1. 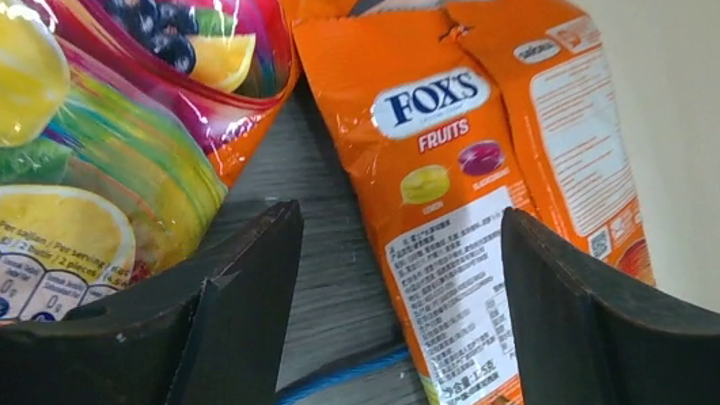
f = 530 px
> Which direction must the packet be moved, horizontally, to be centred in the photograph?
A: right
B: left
B
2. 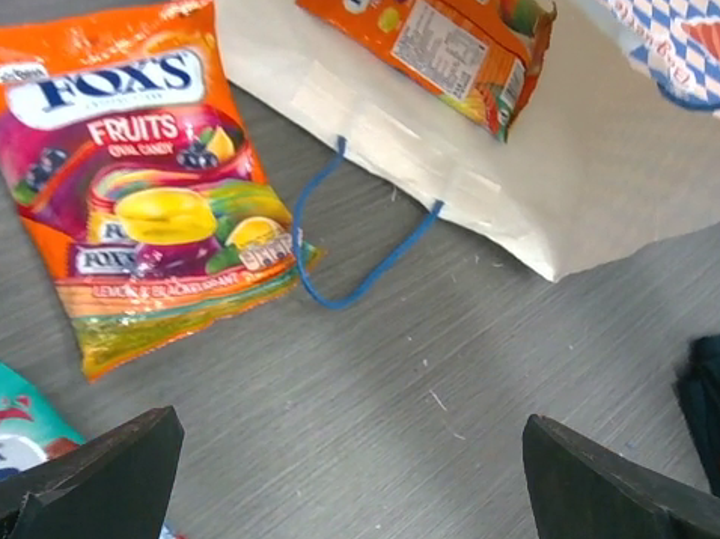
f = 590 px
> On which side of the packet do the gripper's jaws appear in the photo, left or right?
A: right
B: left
A
